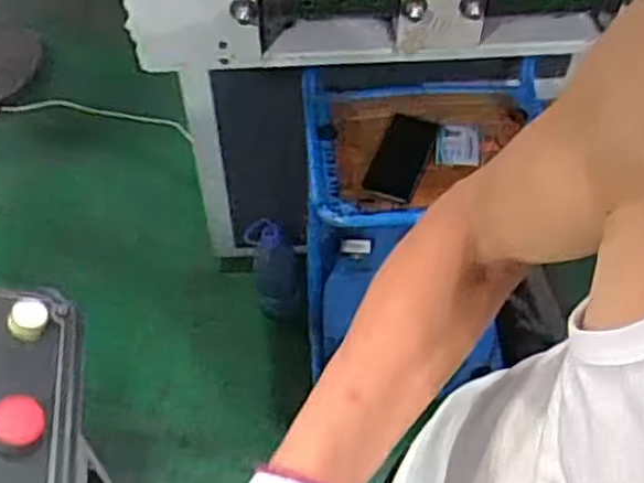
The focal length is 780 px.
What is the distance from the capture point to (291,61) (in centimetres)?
94.7

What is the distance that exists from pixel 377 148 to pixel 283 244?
1.747 feet

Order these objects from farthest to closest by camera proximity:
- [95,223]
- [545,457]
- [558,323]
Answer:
1. [95,223]
2. [558,323]
3. [545,457]

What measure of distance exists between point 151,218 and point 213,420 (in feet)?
1.78

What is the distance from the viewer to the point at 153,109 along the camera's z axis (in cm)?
205.8

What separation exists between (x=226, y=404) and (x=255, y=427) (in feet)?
0.24

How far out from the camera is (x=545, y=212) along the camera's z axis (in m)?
0.37

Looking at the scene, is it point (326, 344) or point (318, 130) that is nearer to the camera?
point (318, 130)

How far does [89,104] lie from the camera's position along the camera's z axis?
6.687 feet

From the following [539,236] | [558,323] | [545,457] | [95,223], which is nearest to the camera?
[539,236]

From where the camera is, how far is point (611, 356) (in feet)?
0.96

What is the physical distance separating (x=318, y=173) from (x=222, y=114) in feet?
1.59

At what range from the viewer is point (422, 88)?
121.7 cm

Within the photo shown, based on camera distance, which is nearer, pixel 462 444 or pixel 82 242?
pixel 462 444

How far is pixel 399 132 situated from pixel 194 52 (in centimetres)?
37.5

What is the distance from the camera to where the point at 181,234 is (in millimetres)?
1892

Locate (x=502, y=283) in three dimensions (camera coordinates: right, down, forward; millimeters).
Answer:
(113, 27, 490)

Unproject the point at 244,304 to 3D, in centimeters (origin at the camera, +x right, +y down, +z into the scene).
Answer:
(-16.3, 13.3, 165.4)

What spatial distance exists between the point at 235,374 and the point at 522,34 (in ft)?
3.34

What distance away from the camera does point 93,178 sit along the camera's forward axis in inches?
70.50

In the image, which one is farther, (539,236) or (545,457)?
(545,457)

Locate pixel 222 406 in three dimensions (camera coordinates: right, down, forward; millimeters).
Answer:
(-201, 333, 1588)

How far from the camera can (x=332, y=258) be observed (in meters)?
1.46
